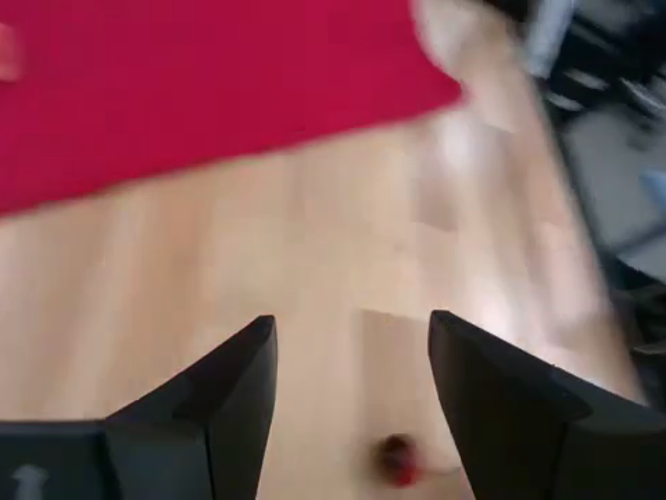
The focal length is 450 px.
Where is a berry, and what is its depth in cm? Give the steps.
Pixel: (398, 459)
Edges: (379, 465), (417, 456)
Size in the image = √((417 - 379)² + (465 - 456)²) = 39 px
True size ≈ 1.9 cm
Depth = focal length × true size / size in the image = 450 × 1.9 / 39 = 21.9 cm
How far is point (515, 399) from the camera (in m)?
0.068
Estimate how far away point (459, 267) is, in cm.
31.1
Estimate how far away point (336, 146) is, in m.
0.315
